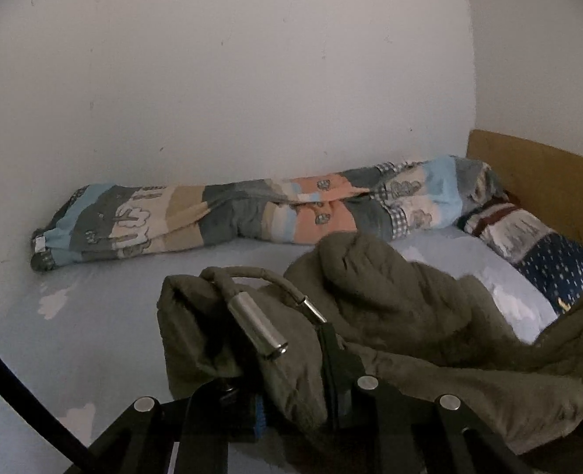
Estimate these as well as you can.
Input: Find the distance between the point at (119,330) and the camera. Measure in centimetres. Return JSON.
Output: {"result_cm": 42.3}
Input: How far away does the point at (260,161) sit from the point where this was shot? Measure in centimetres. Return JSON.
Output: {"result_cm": 115.4}
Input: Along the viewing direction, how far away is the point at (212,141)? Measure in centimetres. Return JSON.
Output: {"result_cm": 108.5}
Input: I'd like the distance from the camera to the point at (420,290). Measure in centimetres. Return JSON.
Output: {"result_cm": 37.6}
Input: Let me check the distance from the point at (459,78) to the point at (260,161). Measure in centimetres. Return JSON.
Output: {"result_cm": 118.6}
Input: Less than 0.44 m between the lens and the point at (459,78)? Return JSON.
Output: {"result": false}
